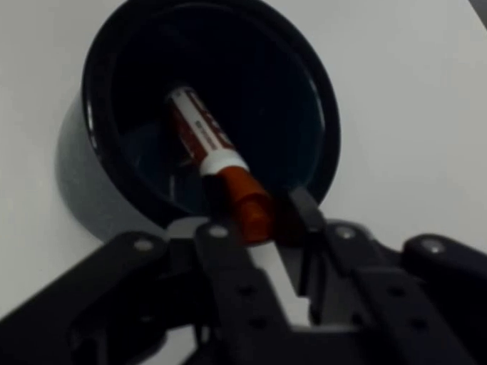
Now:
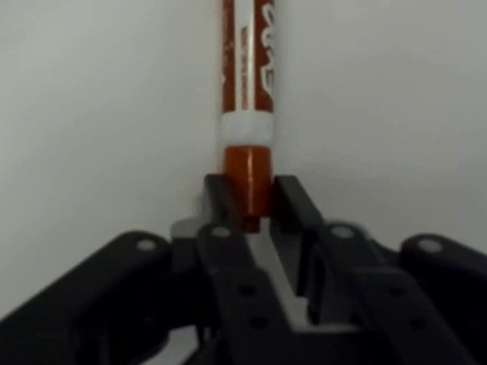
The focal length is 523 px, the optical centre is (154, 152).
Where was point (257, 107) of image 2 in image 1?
moved
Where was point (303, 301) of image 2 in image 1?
on the gripper
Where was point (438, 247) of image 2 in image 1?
on the gripper
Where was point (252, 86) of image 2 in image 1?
moved
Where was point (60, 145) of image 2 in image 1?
out of view
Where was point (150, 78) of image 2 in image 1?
out of view
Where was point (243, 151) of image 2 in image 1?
moved
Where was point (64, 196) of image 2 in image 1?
out of view
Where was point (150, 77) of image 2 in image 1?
out of view
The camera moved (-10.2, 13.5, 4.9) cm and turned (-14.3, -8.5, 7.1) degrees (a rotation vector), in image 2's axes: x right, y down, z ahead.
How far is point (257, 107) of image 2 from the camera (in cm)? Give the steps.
Same point in image 1: it moved, so can't triangulate
Depth by eye ≈ 16.9 cm
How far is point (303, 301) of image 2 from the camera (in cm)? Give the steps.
Same point in image 1: it moves with the camera, so can't triangulate
Depth by eye ≈ 13.4 cm
